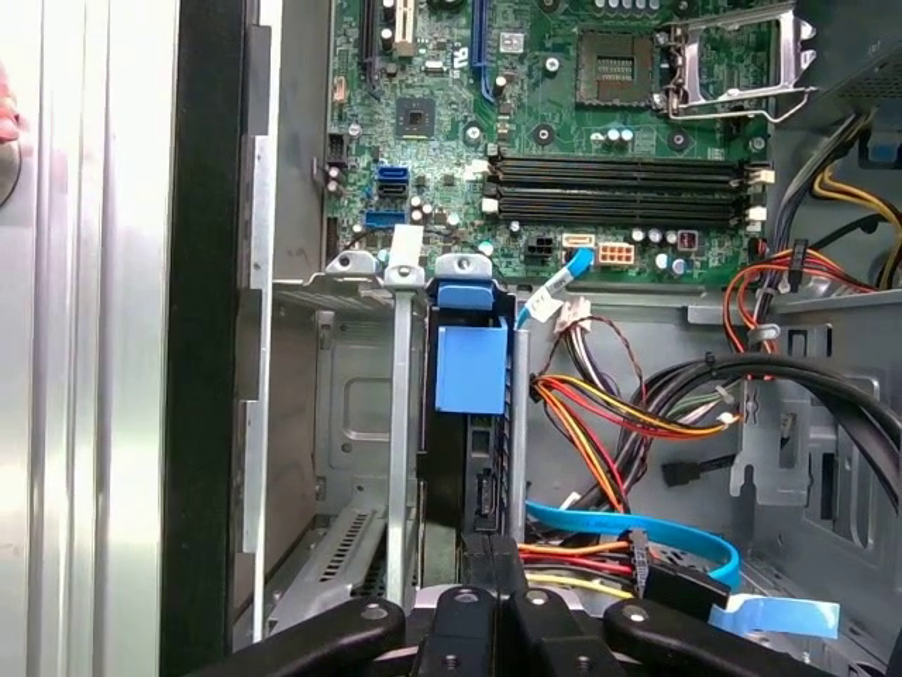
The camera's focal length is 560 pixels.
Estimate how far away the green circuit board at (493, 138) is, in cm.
30.8
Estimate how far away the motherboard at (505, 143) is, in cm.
30.8
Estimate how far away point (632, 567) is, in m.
0.168
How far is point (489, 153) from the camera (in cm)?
29.3
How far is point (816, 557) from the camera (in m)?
0.258
